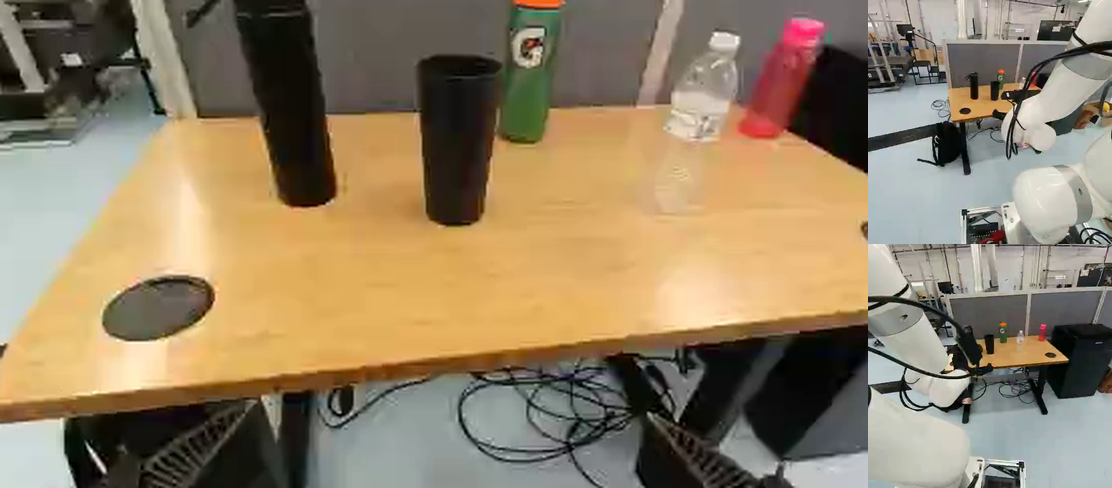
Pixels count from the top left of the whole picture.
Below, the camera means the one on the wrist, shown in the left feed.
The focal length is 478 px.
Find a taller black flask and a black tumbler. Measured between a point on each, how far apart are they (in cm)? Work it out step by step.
Taller black flask: at (285, 93), depth ≈ 50.3 cm
Black tumbler: at (454, 143), depth ≈ 49.9 cm
Offset across the image ≈ 18.6 cm
Depth offset = 50.3 − 49.9 = 0.4 cm
Distance = √(offset across the image² + depth offset²) = √(18.6² + 0.4²) = 18.6 cm
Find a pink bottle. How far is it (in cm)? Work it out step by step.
Location: (782, 80)
Opposite edges: (760, 69), (805, 87)
Size in the image = √((805 − 760)² + (87 − 69)²) = 48 px
Actual size ≈ 7.3 cm
Distance from the camera = focal length × actual size / size in the image = 478 × 7.3 / 48 = 72.7 cm
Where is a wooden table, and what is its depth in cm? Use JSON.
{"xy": [392, 295], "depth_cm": 46.9}
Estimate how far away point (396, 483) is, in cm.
109.1
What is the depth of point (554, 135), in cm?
79.8
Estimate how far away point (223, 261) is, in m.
0.500
